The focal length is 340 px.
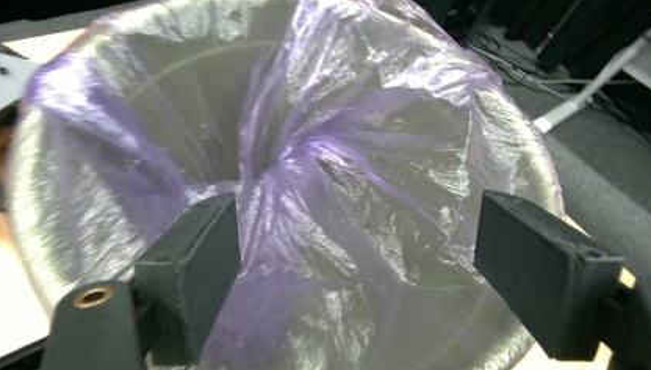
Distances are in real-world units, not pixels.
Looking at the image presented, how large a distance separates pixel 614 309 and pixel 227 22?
0.201m

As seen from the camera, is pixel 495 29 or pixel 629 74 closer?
pixel 629 74

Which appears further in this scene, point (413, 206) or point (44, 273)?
point (413, 206)

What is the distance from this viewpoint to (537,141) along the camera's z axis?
0.165 meters

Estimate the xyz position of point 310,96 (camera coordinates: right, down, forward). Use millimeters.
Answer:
(-8, -51, 197)

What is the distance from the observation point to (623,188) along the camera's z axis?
1412 mm

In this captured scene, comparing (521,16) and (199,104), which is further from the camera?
(521,16)

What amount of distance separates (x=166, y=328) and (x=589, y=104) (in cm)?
213.6

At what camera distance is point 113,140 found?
135 mm

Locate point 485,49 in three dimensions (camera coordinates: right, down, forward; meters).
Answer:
(0.845, -0.713, 1.774)

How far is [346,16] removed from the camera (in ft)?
0.652

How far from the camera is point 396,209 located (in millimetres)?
171

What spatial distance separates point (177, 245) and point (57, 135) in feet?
0.295

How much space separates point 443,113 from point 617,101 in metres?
2.027

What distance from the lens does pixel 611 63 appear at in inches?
57.32

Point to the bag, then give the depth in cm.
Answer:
(349, 154), 18.8 cm

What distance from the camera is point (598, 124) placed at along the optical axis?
1.615 meters

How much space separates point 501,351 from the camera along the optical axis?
0.356 ft
